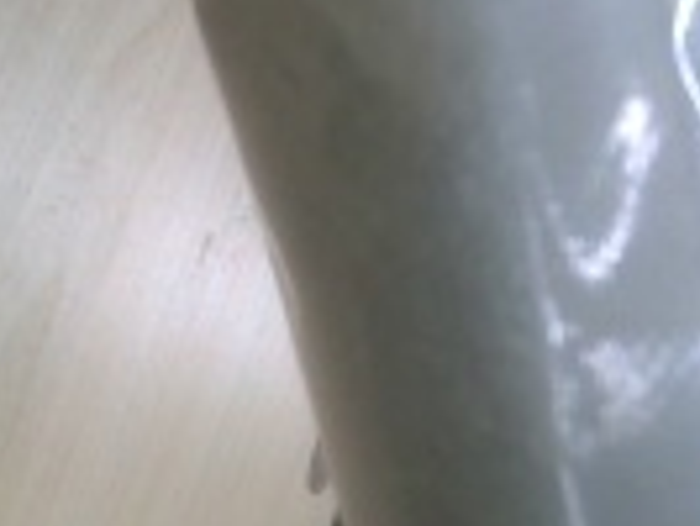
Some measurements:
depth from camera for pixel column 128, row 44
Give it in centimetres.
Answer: 28.9 cm
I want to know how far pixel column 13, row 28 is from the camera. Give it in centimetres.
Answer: 25.0 cm
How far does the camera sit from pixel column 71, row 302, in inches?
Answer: 11.8 in
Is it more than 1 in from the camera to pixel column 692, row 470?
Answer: yes
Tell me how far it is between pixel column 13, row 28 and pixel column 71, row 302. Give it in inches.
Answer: 3.0 in
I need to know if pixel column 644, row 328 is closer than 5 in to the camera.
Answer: yes
